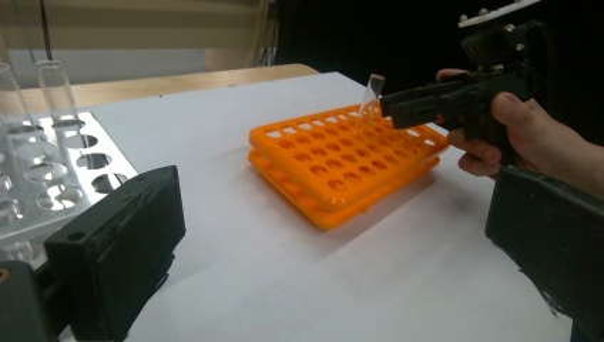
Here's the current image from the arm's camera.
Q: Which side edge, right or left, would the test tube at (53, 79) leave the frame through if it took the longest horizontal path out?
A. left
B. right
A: B. right
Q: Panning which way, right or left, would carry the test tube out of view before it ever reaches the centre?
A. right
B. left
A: A. right
